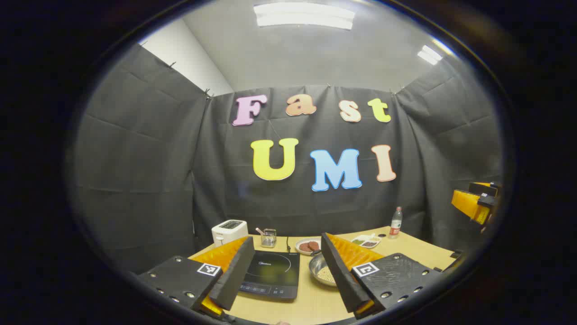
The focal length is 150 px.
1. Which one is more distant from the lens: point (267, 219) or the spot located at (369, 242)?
Probably point (267, 219).
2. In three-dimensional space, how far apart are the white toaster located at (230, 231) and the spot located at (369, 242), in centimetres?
That's roughly 76.6 cm.
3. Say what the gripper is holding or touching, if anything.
The gripper doesn't appear to be holding anything.
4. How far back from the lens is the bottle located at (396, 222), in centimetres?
The depth is 61.1 cm.
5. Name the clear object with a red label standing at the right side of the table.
A bottle.
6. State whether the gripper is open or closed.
It is open.
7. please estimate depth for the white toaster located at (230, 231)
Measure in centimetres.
It's roughly 59.0 cm from the lens.
